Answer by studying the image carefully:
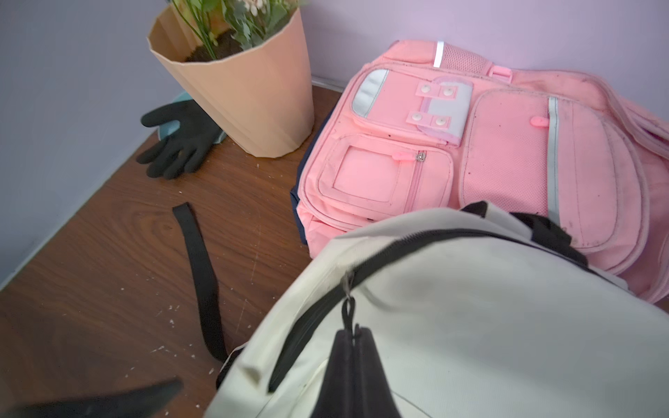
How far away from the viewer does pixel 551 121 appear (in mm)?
302

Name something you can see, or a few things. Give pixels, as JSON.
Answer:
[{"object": "zipper", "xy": [398, 249]}]

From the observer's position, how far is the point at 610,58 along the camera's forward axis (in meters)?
0.294

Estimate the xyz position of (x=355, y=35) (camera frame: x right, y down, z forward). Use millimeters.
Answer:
(32, -293, 423)

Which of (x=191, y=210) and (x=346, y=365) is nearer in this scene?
(x=346, y=365)

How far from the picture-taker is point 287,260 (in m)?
0.354

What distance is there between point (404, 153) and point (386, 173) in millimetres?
37

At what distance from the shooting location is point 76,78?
40.5 centimetres

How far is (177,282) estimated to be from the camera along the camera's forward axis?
1.178ft

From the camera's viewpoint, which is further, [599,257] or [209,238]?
[209,238]

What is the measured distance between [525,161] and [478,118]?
0.078 metres

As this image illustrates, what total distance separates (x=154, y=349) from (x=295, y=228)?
0.800 ft

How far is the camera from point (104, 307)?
0.346m

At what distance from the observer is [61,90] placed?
0.396 metres

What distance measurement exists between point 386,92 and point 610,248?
0.310 m

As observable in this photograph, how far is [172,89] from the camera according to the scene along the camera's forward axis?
53.9 cm

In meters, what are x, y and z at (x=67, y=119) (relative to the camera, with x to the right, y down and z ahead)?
(-0.478, -0.147, 0.413)

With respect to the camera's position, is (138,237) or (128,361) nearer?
(128,361)
